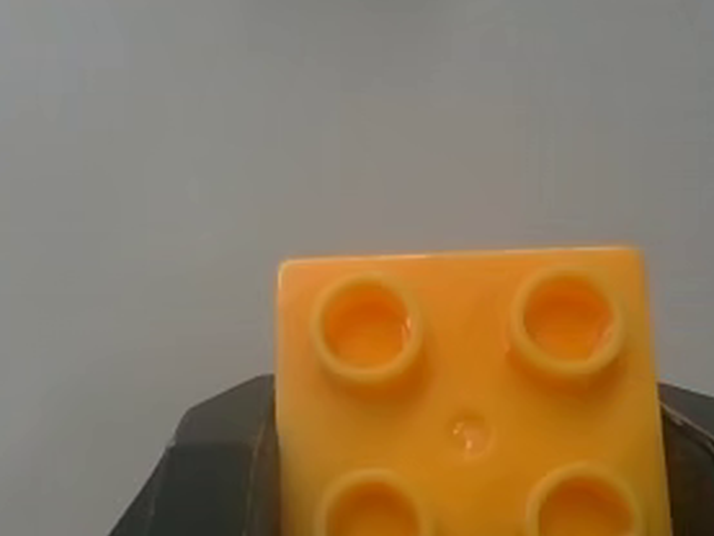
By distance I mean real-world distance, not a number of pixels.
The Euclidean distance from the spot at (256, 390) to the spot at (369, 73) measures 6 centimeters.
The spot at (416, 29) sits 15 centimeters from the camera.
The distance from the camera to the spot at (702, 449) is 8 centimeters.
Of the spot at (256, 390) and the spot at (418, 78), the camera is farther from the spot at (418, 78).
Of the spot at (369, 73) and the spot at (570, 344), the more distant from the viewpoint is the spot at (369, 73).
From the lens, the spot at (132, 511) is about 7 centimeters away.
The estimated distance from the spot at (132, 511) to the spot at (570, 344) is 4 centimeters.
